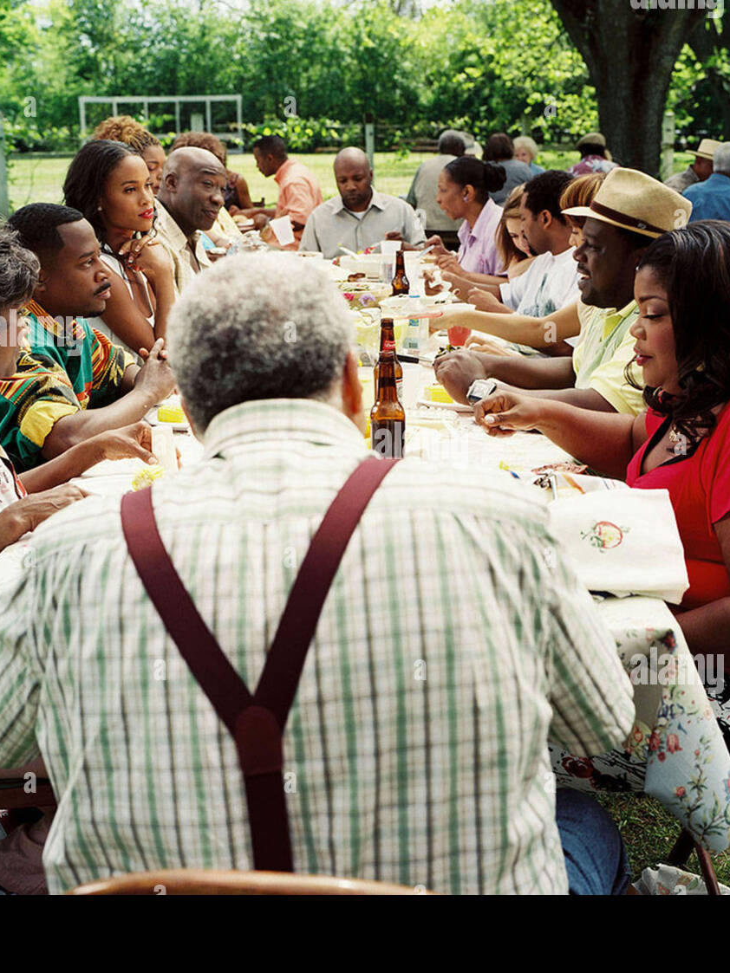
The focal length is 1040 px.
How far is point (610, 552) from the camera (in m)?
1.926
